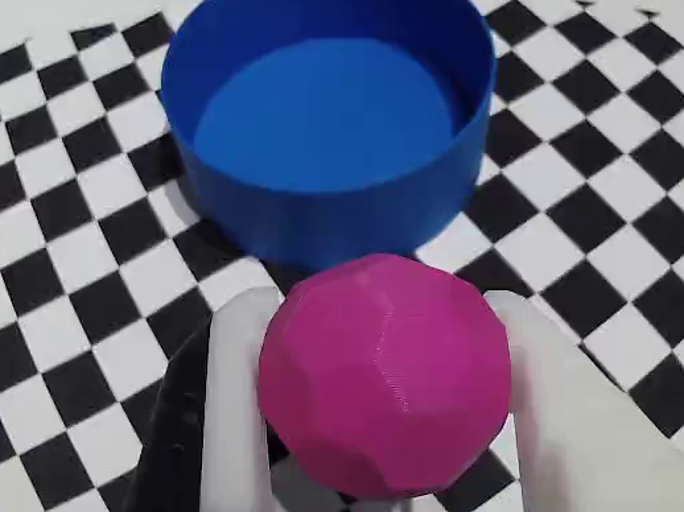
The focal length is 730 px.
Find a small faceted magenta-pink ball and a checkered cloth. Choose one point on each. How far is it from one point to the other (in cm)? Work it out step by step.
Small faceted magenta-pink ball: pixel (384, 374), depth ~ 8.2 cm
Checkered cloth: pixel (625, 209), depth ~ 22.5 cm
Gap in the image plane ~ 7.2 cm
Depth gap = 22.5 - 8.2 = 14.3 cm
Distance = sqrt(gap in the image plane**2 + depth gap**2) = sqrt(7.2**2 + 14.3**2) = 16.0 cm
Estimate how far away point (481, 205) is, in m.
0.23
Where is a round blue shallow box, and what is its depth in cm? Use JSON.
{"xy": [326, 90], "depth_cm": 25.2}
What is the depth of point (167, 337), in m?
0.20
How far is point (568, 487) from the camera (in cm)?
7.2
